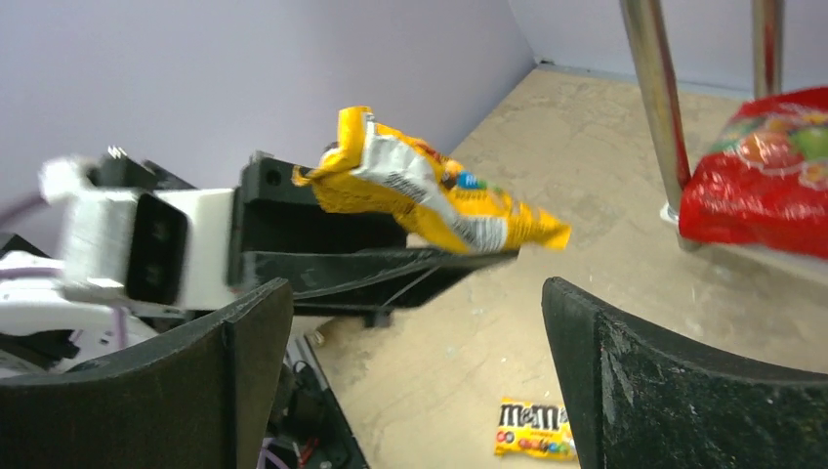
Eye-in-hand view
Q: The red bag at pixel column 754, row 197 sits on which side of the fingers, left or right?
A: Right.
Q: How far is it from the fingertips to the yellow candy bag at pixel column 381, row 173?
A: 0.041 m.
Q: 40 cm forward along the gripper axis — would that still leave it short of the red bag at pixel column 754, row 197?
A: No.
